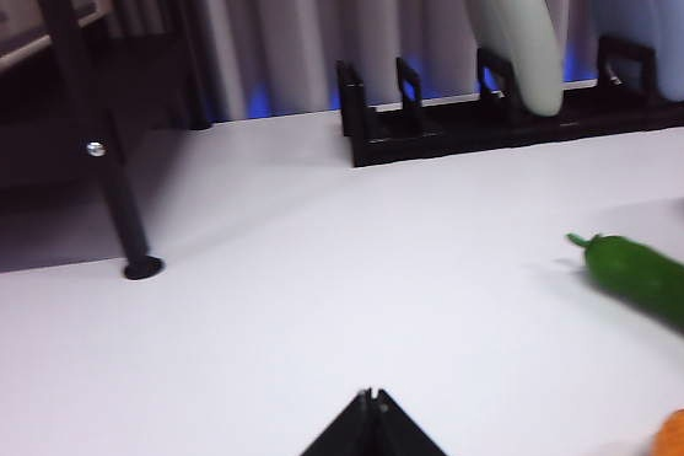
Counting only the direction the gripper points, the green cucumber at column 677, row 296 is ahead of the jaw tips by 0.167 meters.
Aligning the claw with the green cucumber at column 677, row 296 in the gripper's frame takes 0.164 meters right and 0.034 meters down.
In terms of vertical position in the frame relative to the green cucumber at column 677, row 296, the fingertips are further down.
